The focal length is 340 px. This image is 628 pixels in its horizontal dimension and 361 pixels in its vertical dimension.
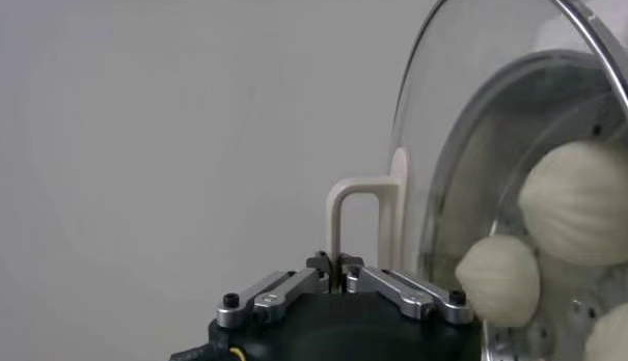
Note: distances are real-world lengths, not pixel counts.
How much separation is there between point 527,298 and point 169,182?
48.0 cm

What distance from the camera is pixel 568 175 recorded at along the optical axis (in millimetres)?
206

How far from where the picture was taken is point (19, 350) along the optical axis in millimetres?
554

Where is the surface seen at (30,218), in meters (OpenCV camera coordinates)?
(-0.453, 0.060, 0.540)

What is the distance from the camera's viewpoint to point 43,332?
21.75 inches

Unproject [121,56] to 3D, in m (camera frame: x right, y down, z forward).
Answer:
(-0.292, -0.188, 0.517)

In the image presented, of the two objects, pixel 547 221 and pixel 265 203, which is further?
pixel 265 203

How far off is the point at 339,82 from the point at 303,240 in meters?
0.24

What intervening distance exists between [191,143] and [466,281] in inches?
16.46

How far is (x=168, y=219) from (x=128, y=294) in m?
0.14

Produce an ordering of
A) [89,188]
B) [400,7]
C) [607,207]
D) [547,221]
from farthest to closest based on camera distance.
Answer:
[89,188] > [400,7] > [547,221] > [607,207]

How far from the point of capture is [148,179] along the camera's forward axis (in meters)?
0.53

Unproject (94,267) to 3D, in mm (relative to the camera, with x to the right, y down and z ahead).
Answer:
(-352, 139, 543)

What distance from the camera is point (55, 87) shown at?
52.3 centimetres

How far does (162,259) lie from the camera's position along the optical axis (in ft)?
1.77

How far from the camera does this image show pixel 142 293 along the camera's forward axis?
0.54 m

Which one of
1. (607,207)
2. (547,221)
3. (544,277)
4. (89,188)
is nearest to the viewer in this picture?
(607,207)

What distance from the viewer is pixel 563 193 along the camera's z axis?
0.21 meters

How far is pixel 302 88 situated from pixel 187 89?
17.5 cm

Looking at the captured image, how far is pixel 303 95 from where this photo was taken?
51.2 cm

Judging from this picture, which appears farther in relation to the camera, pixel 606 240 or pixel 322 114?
pixel 322 114

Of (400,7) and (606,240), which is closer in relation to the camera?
(606,240)

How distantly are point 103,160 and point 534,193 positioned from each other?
0.56 metres
